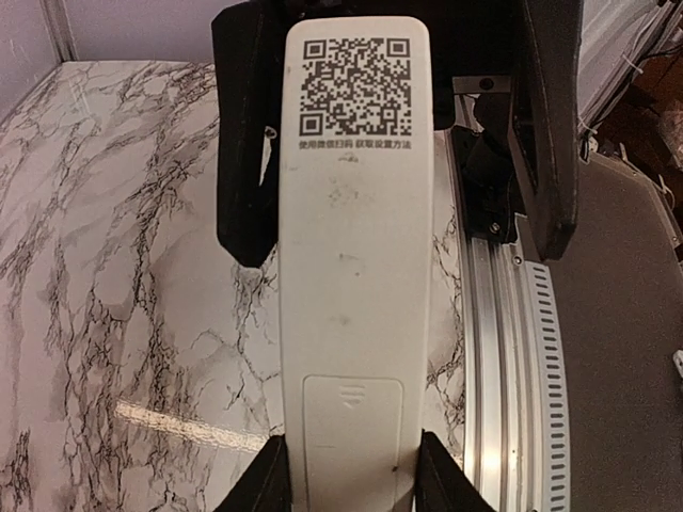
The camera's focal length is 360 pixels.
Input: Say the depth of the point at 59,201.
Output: 322 mm.
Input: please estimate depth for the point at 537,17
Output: 64 mm, roughly.
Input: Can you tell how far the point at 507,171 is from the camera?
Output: 388 mm, roughly.
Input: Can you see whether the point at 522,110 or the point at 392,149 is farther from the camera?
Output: That would be the point at 522,110.
